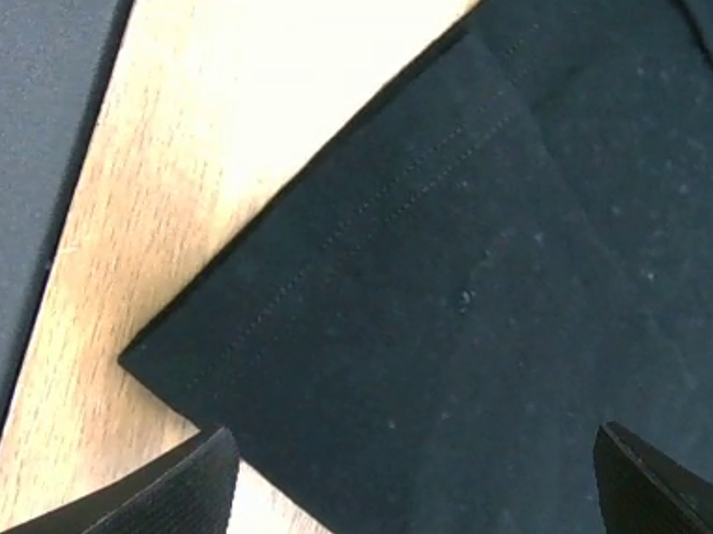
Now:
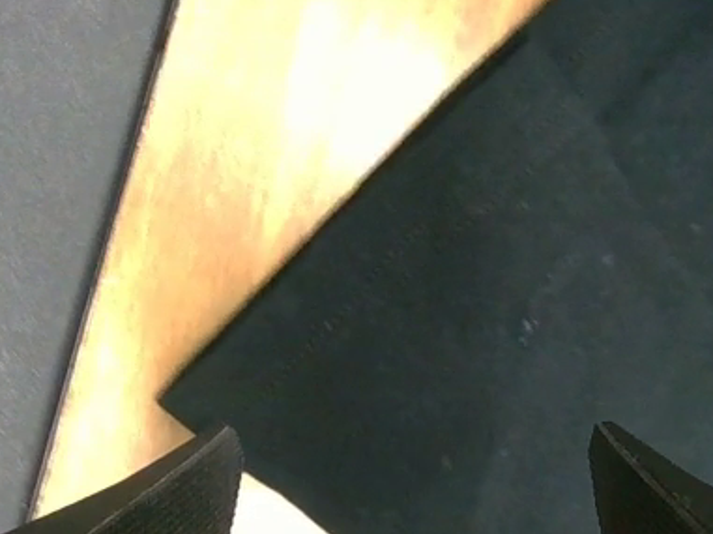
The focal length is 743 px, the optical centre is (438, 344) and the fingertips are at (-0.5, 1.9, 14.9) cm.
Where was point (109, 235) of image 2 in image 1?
[69, 206]
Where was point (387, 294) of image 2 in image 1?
[338, 263]
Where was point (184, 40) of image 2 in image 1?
[144, 21]
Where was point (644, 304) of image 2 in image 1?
[571, 279]
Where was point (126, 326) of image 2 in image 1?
[85, 294]
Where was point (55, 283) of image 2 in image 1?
[13, 252]
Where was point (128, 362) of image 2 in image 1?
[87, 327]
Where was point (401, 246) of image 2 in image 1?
[351, 218]
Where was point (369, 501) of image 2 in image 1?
[320, 459]
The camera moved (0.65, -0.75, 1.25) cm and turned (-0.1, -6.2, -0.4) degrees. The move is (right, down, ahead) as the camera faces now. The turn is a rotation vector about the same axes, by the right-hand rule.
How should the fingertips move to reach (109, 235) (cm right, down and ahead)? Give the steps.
Match in image 1: (69, 206)
Lens distortion: small
With the camera's turn undone = (69, 206) rotated by (0.1, 6.2, 0.4) degrees = (165, 209)
Disparity in x = 165 − 109 = 56 px
Pixels from centre = 165 − 438 = -273 px
Depth = (focal length × move right − pixels from centre × move ahead) / disparity = (743 × 0.65 − (-273) × 1.25) / 56 = (482.95 − (-341.25)) / 56 = 824.2 / 56 = 14.7 cm
Right of the camera = (x − centre x) × depth / focal length = (109 − 438) × 14.7 / 743 = -6.5 cm
Down from the camera = (y − centre y) × depth / focal length = (235 − 344) × 14.7 / 743 = -2.2 cm
From the fingertips = (right, down, depth) − fingertips = (-6.5, -2.2, 14.7) − (-0.5, 1.9, 14.9) = (-6.0, -4.1, -0.2) cm
Between the fingers? no
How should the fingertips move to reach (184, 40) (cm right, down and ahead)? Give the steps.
Match in image 1: (144, 21)
Lens distortion: small
With the camera's turn undone = (144, 21) rotated by (0.1, 6.2, 0.4) degrees = (235, 29)
Disparity in x = 235 − 184 = 51 px
Pixels from centre = 235 − 438 = -203 px
Depth = (focal length × move right − pixels from centre × move ahead) / disparity = (743 × 0.65 − (-203) × 1.25) / 51 = (482.95 − (-253.75)) / 51 = 736.7 / 51 = 14.4 cm
Right of the camera = (x − centre x) × depth / focal length = (184 − 438) × 14.4 / 743 = -4.9 cm
Down from the camera = (y − centre y) × depth / focal length = (40 − 344) × 14.4 / 743 = -5.9 cm
From the fingertips = (right, down, depth) − fingertips = (-4.9, -5.9, 14.4) − (-0.5, 1.9, 14.9) = (-4.4, -7.8, -0.5) cm
Between the fingers? no
